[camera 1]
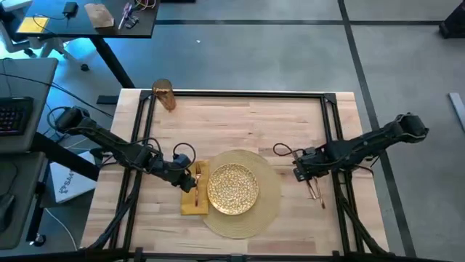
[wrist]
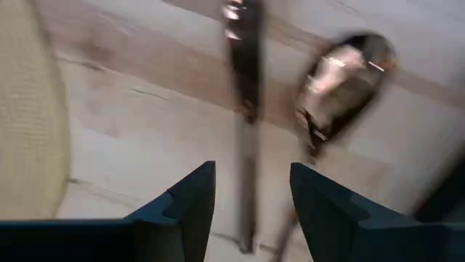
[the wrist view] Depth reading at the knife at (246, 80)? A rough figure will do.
Around 129 millimeters.

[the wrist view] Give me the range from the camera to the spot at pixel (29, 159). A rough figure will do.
Around 168 millimeters.

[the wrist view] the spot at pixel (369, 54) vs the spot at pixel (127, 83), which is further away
The spot at pixel (127, 83).

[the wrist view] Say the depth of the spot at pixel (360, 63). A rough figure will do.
Around 119 millimeters.

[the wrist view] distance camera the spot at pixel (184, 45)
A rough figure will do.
Around 127 millimeters.

